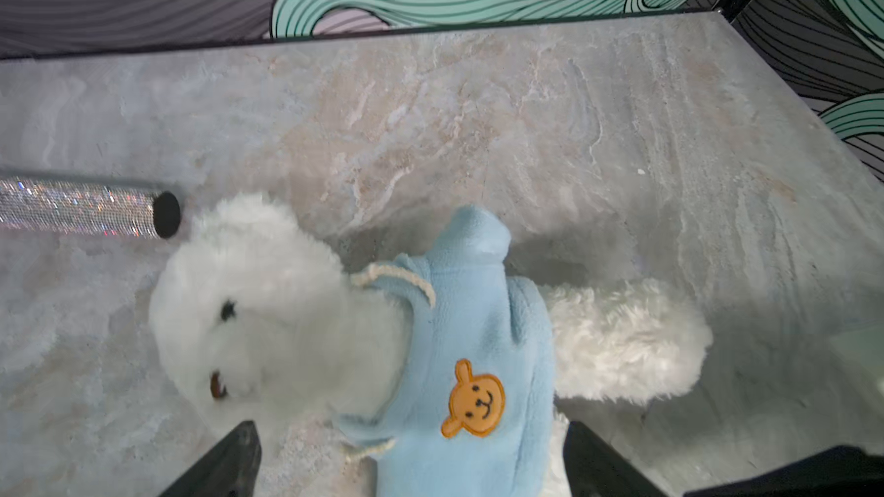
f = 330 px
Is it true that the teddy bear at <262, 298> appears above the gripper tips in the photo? Yes.
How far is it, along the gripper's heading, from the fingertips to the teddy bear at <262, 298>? The forward distance from the fingertips along the tool axis to the teddy bear at <262, 298> is 0.089 metres.
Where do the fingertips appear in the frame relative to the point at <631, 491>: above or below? In the frame, the fingertips are above the point at <631, 491>.
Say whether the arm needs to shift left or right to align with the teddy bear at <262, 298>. To grasp the teddy bear at <262, 298>, the jaws have to slide left.
